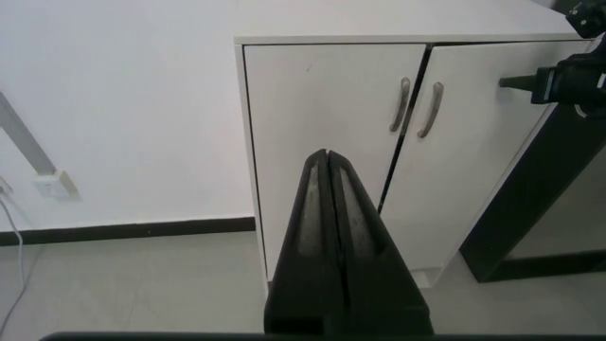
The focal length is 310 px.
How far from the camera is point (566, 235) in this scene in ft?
2.583

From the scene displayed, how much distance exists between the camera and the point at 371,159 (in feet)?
1.647

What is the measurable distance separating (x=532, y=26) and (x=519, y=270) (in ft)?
2.508

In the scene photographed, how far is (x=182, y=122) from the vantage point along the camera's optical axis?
71.3 centimetres

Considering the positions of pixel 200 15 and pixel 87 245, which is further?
pixel 87 245

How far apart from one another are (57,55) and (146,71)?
0.157 metres

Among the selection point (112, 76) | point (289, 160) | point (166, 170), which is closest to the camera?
point (289, 160)

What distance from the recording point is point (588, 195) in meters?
0.663

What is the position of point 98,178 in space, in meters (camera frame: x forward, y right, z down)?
(0.803, -0.527, 0.009)

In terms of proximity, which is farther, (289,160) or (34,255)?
(34,255)

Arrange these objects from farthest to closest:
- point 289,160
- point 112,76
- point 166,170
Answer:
1. point 166,170
2. point 112,76
3. point 289,160

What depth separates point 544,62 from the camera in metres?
0.418

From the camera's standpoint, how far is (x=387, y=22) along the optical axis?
0.387 meters

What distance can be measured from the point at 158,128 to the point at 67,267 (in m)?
0.549

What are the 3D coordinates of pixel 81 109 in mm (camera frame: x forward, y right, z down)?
(666, -475, -142)

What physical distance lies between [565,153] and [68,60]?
3.238 ft

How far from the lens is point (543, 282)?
36.72 inches

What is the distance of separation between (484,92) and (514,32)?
0.264 ft

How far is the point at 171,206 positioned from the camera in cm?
89.9

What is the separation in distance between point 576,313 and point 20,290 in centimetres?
156.0

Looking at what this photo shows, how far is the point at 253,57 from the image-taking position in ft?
1.165

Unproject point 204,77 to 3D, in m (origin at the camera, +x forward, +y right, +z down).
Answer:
(0.643, -0.202, -0.203)

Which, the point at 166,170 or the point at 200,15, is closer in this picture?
the point at 200,15
